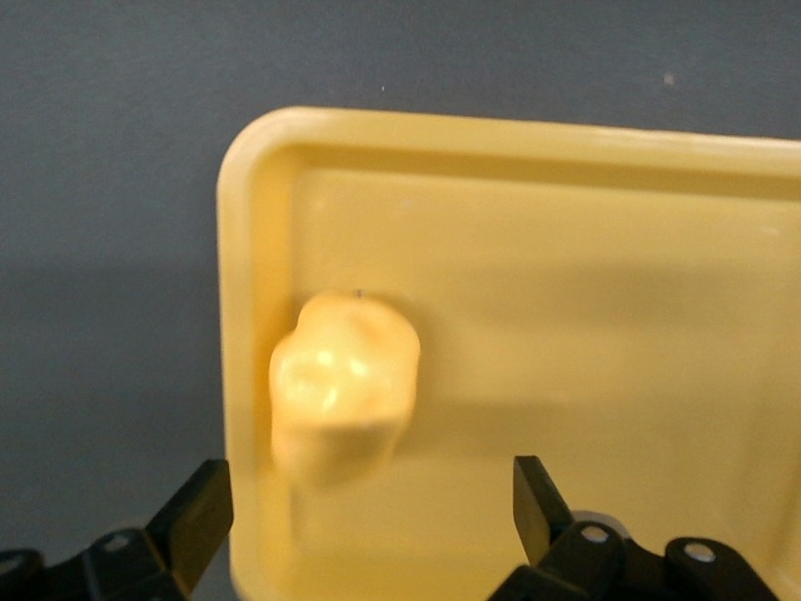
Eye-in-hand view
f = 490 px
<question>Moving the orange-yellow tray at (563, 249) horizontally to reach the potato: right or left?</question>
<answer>Left.</answer>
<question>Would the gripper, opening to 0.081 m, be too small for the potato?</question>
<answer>No.</answer>
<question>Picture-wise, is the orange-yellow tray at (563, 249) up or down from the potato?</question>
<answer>Up.</answer>
